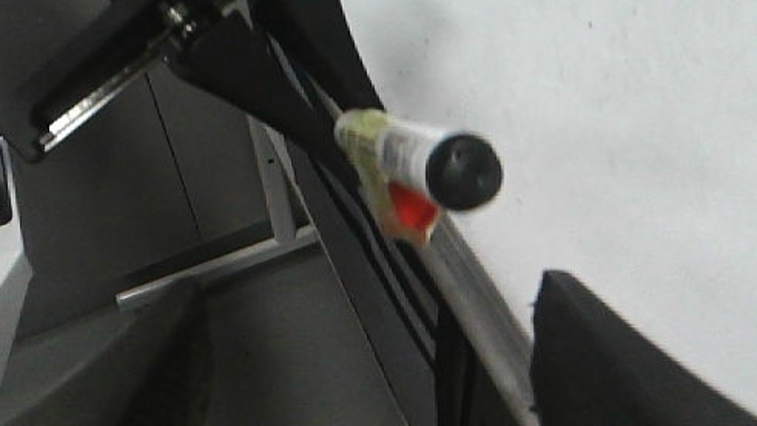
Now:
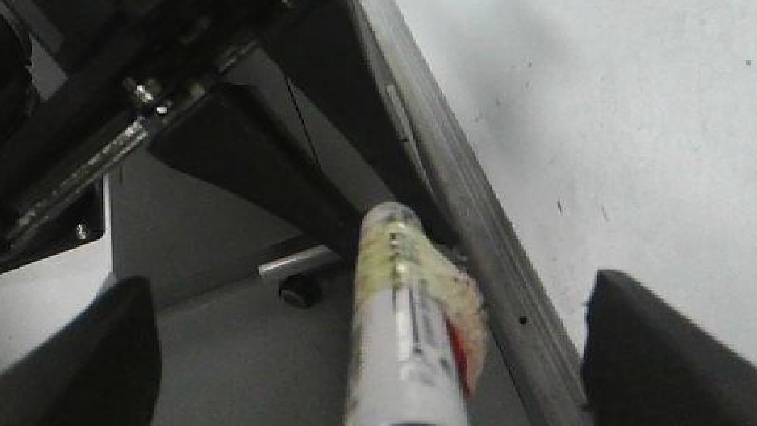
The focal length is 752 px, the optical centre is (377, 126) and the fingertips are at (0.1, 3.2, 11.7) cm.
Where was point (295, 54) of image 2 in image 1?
out of view
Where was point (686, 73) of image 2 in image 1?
[547, 36]
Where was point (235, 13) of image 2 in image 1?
out of view
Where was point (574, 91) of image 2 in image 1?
[463, 58]
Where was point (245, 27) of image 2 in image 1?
out of view
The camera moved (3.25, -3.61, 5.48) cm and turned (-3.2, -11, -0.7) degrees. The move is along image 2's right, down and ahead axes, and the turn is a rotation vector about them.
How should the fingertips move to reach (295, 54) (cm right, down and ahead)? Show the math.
Match in image 1: out of view, so can't triangulate
Depth by eye ≈ 17.7 cm
Right of the camera = (x − centre x) × depth ÷ focal length = (295 − 377) × 17.7 ÷ 752 = -1.9 cm
Down from the camera = (y − centre y) × depth ÷ focal length = (54 − 126) × 17.7 ÷ 752 = -1.7 cm
Offset = (right, down, depth) − fingertips = (-1.9, -1.7, 17.7) − (0.1, 3.2, 11.7) = (-2.0, -4.9, 6.0) cm
If I closed now, would that point be between the fingertips? no
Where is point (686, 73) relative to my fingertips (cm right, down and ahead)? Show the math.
Match in image 1: (547, 36)
Lens distortion: small
With the camera's turn undone = (547, 36) rotated by (3.2, 11, 0.7) degrees = (711, -11)
Shift in y = -11 − 73 = -84 px
Pixels from centre = -11 − 126 = -137 px
Depth = (focal length × move down − pixels from centre × move ahead) ÷ shift = (752 × (-3.61) − (-137) × 5.48) ÷ (-84) = (-2714.72 − (-750.76)) ÷ (-84) = -1963.96 ÷ (-84) = 23.4 cm
Right of the camera = (x − centre x) × depth ÷ focal length = (686 − 377) × 23.4 ÷ 752 = 9.6 cm
Down from the camera = (y − centre y) × depth ÷ focal length = (73 − 126) × 23.4 ÷ 752 = -1.6 cm
Offset = (right, down, depth) − fingertips = (9.6, -1.6, 23.4) − (0.1, 3.2, 11.7) = (9.5, -4.8, 11.7) cm
If I closed now, would that point be between the fingertips? no
